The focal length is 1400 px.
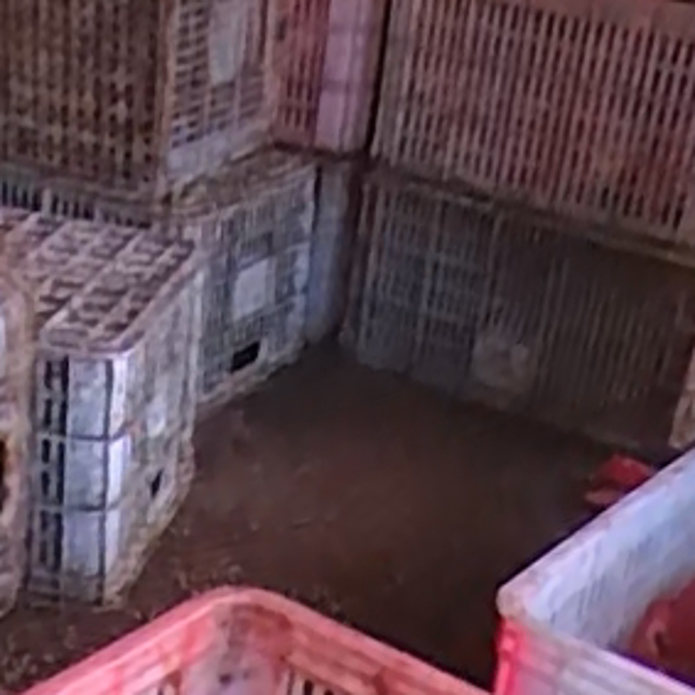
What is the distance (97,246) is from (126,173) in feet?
0.533

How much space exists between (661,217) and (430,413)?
0.425 metres

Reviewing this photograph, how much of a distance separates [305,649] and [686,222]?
3.159 ft

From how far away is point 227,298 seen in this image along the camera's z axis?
5.692ft

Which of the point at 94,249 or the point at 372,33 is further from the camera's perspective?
the point at 372,33

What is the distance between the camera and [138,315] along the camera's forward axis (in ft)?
4.364

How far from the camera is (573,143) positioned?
175.9 cm

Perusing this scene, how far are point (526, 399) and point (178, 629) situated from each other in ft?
3.489

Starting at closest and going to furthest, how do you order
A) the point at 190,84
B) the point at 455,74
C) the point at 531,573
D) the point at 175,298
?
the point at 531,573, the point at 175,298, the point at 190,84, the point at 455,74

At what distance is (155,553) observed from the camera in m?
1.490

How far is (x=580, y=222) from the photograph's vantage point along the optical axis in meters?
1.759

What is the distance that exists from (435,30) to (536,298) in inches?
13.98

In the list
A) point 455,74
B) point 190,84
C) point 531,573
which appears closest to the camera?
point 531,573

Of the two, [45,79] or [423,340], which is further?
[423,340]

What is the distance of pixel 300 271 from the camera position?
6.238 ft

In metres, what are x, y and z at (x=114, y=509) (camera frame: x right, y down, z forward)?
(-0.228, 0.158, 1.354)

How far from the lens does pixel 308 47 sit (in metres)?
1.844

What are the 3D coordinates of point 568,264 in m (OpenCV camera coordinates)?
(0.274, -0.102, 1.782)

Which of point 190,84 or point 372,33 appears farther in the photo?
point 372,33

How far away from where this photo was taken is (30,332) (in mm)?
1219

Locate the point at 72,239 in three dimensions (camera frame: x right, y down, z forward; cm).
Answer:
(-29.5, -11.6, 150.8)

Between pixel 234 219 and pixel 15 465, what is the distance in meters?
0.524

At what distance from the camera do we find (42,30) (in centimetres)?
157.6
